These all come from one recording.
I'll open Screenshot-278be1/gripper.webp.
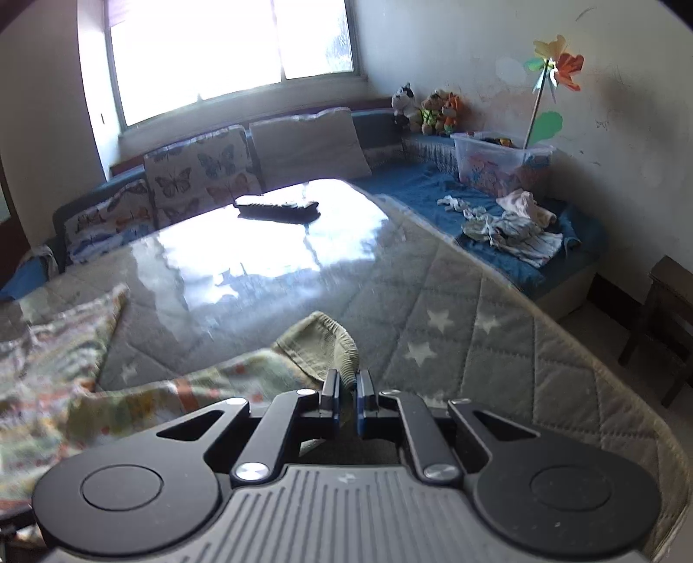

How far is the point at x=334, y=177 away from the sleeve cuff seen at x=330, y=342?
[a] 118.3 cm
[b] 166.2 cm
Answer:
b
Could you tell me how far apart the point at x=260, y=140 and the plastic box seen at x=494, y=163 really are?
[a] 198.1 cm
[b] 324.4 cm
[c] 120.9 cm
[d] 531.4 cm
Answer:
c
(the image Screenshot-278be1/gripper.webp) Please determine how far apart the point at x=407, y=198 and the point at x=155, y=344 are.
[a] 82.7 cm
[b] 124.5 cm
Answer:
b
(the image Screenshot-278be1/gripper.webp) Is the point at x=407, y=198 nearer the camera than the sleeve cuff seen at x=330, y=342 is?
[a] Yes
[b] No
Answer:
b
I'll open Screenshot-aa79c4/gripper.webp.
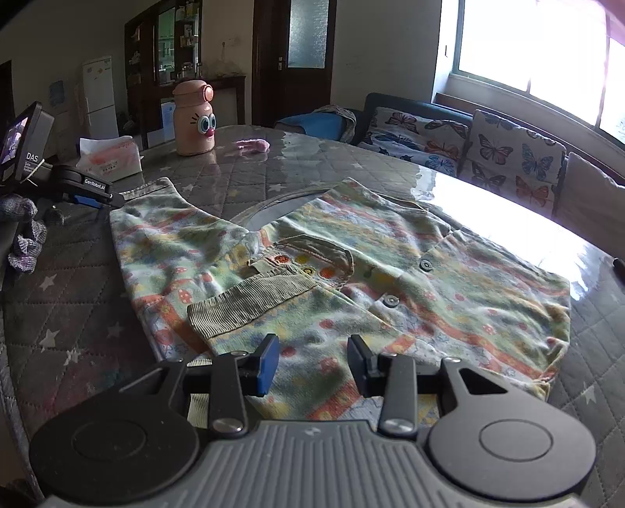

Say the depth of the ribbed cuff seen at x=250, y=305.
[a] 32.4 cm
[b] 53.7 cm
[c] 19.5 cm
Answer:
c
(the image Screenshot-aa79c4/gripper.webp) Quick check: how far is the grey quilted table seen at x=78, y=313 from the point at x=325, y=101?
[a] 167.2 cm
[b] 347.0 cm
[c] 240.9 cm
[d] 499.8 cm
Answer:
c
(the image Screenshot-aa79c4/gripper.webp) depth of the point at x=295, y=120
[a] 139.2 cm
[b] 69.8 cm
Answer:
a
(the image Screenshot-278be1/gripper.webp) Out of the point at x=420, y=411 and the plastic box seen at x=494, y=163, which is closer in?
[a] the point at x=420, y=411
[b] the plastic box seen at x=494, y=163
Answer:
a
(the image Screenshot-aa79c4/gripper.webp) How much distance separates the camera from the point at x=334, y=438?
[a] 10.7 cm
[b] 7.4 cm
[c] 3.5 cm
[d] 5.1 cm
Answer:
d
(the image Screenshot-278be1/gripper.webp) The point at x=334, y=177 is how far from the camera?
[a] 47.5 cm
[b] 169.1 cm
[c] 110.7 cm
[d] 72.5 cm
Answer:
b
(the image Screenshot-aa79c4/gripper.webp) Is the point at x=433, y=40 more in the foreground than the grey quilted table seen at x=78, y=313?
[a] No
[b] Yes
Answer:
a
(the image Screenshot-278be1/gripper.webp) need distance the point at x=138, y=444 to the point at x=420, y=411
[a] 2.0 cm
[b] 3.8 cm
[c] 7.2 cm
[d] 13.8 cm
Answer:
c
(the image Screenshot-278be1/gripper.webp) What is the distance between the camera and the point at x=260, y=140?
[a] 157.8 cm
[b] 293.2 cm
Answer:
a
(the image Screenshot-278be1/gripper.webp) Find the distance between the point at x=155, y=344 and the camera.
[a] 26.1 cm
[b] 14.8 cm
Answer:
a
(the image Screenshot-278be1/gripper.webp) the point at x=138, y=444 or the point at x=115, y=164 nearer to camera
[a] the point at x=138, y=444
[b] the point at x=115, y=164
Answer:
a
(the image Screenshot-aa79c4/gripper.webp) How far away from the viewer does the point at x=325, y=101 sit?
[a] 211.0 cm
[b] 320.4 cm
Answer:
a
